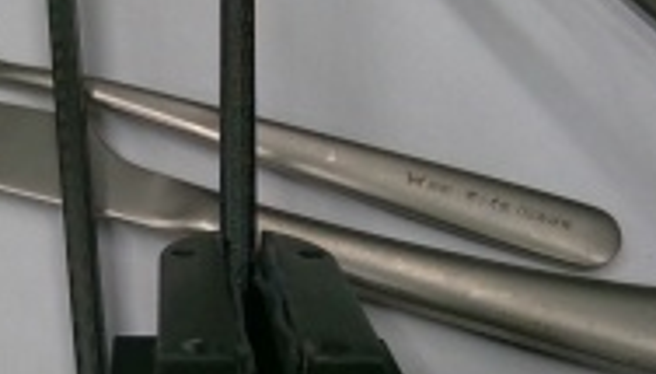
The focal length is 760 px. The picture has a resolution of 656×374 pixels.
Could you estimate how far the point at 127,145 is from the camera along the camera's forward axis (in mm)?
150

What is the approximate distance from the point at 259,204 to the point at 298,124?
22 millimetres

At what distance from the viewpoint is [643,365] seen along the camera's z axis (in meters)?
0.132

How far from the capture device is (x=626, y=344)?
134mm

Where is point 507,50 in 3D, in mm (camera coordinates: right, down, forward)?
(35, -28, 170)

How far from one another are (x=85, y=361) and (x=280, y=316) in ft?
0.190

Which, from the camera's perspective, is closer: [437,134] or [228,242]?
[228,242]

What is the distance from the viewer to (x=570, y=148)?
0.158m

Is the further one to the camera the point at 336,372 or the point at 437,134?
the point at 437,134

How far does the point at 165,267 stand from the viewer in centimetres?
9.0

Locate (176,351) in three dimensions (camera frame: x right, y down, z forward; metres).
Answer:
(-0.015, 0.016, 0.071)

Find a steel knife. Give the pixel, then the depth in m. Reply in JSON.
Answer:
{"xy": [1, 155], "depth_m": 0.144}

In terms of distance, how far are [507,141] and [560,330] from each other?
40 millimetres

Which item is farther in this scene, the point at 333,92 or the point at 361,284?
the point at 333,92

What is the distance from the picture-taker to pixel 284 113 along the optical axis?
158mm

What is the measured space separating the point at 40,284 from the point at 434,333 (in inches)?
2.79

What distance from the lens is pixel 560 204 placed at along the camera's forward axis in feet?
0.487

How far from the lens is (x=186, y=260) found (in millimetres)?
93
